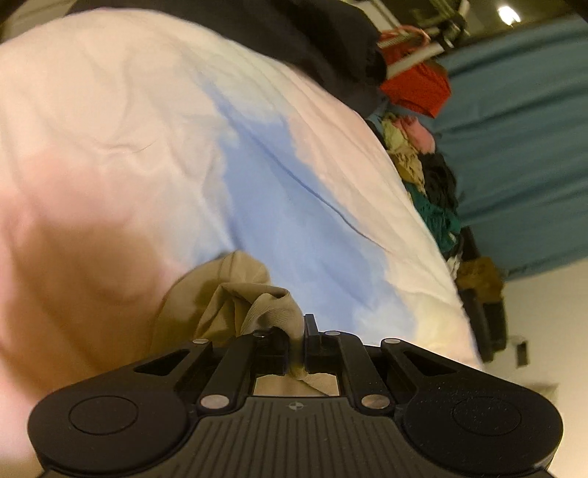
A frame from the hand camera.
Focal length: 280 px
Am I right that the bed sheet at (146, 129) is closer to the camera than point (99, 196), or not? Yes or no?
no
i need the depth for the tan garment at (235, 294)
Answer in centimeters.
roughly 14.6 cm
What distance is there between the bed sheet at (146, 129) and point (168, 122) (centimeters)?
roughly 2.2 cm
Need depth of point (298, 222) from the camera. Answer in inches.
roughly 10.2 in
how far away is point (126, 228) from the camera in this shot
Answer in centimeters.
roughly 14.4 cm
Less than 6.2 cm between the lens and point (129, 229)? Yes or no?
no
